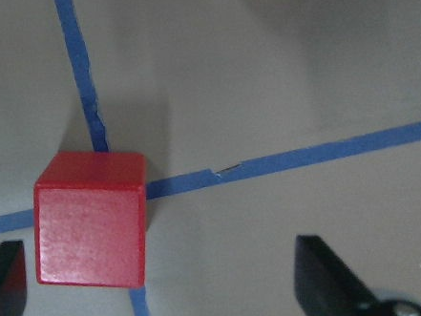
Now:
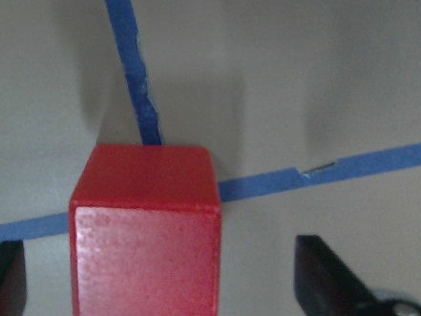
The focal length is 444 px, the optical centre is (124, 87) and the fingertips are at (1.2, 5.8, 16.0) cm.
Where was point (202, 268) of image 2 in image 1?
[132, 233]
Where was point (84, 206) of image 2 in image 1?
[45, 188]
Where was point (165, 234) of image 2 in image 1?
[104, 207]
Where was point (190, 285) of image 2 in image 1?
[124, 247]
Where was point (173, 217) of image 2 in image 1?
[109, 194]
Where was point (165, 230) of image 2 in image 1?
[104, 205]
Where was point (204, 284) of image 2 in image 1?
[134, 245]
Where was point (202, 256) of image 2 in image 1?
[132, 223]
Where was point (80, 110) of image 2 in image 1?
[45, 125]
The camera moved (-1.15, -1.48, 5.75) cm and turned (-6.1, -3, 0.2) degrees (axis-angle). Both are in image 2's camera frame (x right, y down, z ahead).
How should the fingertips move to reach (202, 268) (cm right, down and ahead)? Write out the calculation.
Match in image 1: (132, 233)
Lens distortion: small
With the camera's turn undone = (132, 233) rotated by (6.1, 3, -0.2) degrees = (155, 182)
Shift in y = 182 − 268 = -86 px
Pixels from centre = 182 − 87 = 95 px
Depth = (focal length × move down − pixels from centre × move ahead) ÷ shift = (444 × (-1.48) − 95 × 5.75) ÷ (-86) = (-657.12 − 546.25) ÷ (-86) = -1203.37 ÷ (-86) = 14.0 cm
Right of the camera = (x − centre x) × depth ÷ focal length = (202 − 124) × 14.0 ÷ 444 = 2.5 cm
Down from the camera = (y − centre y) × depth ÷ focal length = (268 − 87) × 14.0 ÷ 444 = 5.7 cm
From the fingertips = (right, down, depth) − fingertips = (2.5, 5.7, 14.0) − (1.2, 5.8, 16.0) = (1.3, -0.1, -2.0) cm
Is that point where the fingertips would close? yes
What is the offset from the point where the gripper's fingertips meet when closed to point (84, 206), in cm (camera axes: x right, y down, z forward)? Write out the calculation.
Match in image 1: (45, 188)
Lens distortion: small
With the camera's turn undone = (45, 188) rotated by (6.1, 3, -0.2) degrees = (70, 139)
Shift in y = 139 − 206 = -67 px
Pixels from centre = 139 − 87 = 52 px
Depth = (focal length × move down − pixels from centre × move ahead) ÷ shift = (444 × (-1.48) − 52 × 5.75) ÷ (-67) = (-657.12 − 299) ÷ (-67) = -956.12 ÷ (-67) = 14.3 cm
Right of the camera = (x − centre x) × depth ÷ focal length = (84 − 124) × 14.3 ÷ 444 = -1.3 cm
Down from the camera = (y − centre y) × depth ÷ focal length = (206 − 87) × 14.3 ÷ 444 = 3.8 cm
From the fingertips = (right, down, depth) − fingertips = (-1.3, 3.8, 14.3) − (1.2, 5.8, 16.0) = (-2.5, -2.0, -1.7) cm
Is that point where the fingertips would close? no
